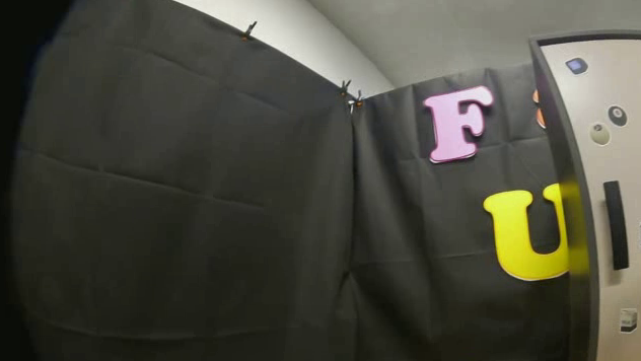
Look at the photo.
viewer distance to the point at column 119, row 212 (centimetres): 74.7
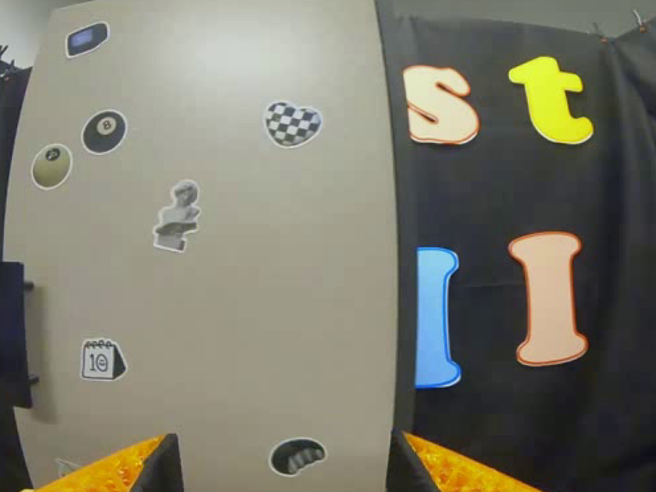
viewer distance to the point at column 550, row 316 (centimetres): 78.2
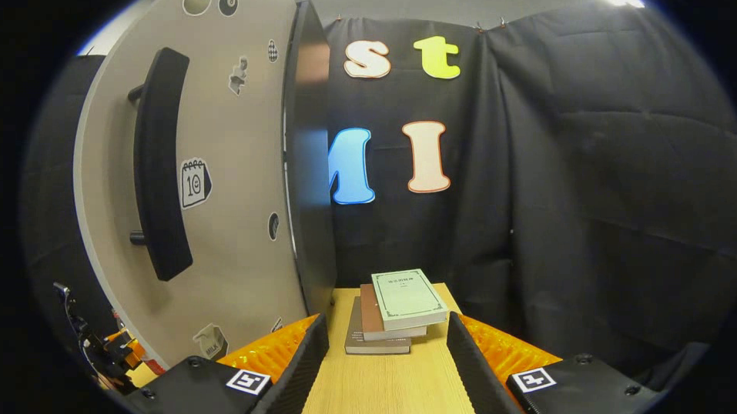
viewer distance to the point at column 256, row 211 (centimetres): 28.8
